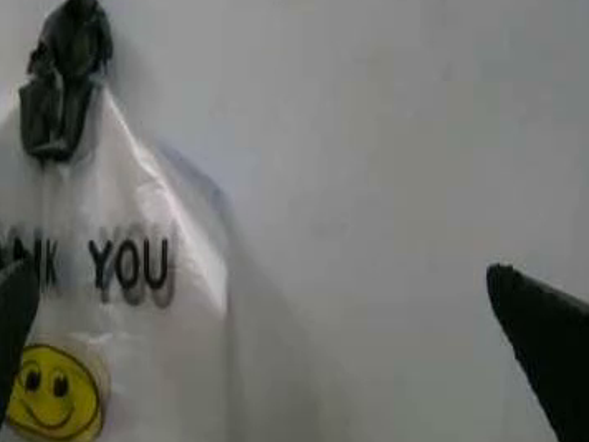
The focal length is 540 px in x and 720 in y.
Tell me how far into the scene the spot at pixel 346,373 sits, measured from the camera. About 47.3 centimetres.
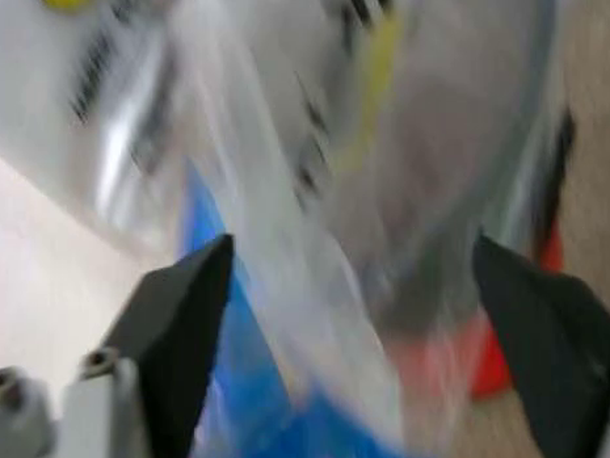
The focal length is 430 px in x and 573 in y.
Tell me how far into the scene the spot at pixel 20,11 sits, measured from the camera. About 36.5 centimetres.
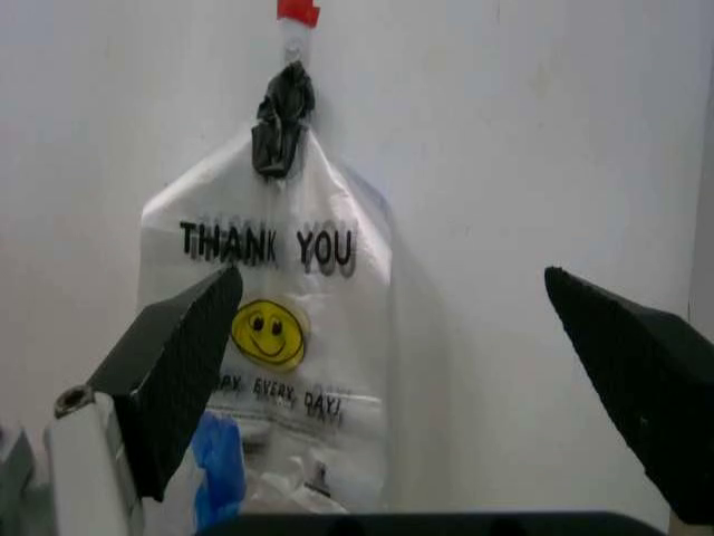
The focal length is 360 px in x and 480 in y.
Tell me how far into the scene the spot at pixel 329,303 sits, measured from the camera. About 42.9 centimetres.
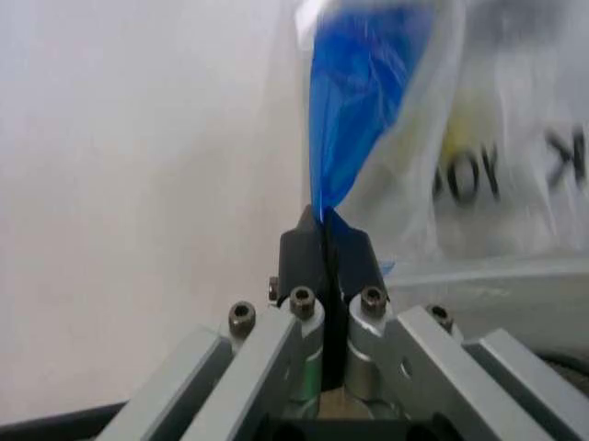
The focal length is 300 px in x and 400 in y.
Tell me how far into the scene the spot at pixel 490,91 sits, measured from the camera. About 33.2 centimetres.
